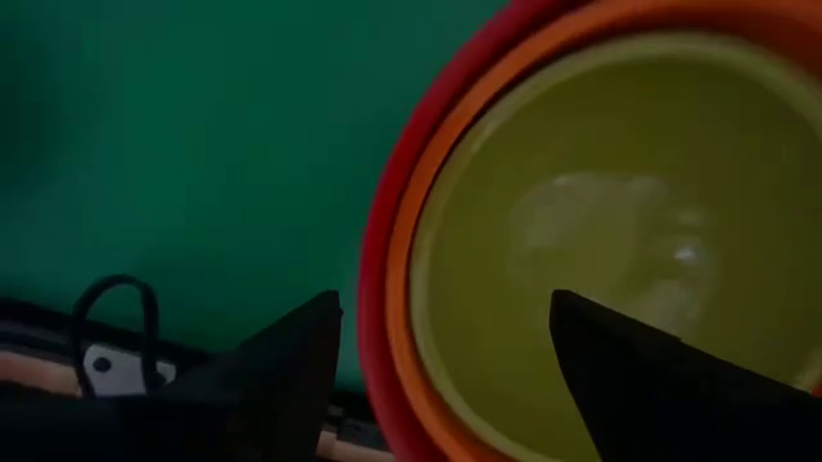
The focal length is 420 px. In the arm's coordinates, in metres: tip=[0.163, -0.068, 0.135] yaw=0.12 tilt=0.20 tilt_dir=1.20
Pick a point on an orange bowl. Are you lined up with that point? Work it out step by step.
Orange bowl: pixel (780, 25)
Where the gripper would land: (426, 257)
Error right in the image ≈ 0.130 m
Error up in the image ≈ 0.086 m
Image right, in the arm's axes = (cos(yaw), sin(yaw)) = (cos(0.12), sin(0.12)) = (0.993, 0.120)
Image up, in the arm's axes = (-sin(yaw), cos(yaw)) = (-0.120, 0.993)
Move = error right * image right + error up * image up = 0.130 * (0.993, 0.120) + 0.086 * (-0.120, 0.993) = (0.119, 0.101) m
Target = tip + move = (0.163, -0.068) + (0.119, 0.101) = (0.282, 0.033) m
Distance to move = sqrt(0.119^2 + 0.101^2) = 0.156 m
Lined up (within 0.02 m)? 0.156 >= 0.02, so no
